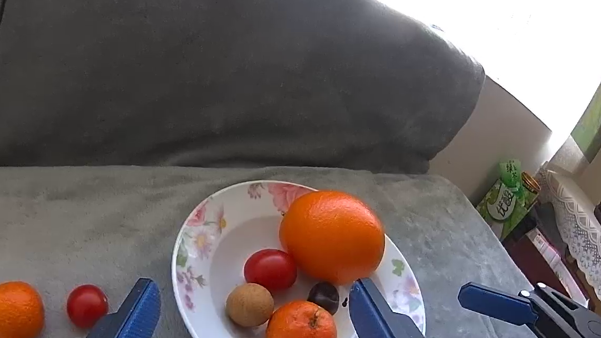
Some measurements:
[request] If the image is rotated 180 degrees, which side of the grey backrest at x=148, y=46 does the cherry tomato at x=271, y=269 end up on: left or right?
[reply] Left.
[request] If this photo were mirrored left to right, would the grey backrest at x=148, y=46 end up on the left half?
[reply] No.
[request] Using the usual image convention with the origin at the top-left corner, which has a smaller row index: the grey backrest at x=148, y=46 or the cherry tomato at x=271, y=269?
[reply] The grey backrest.
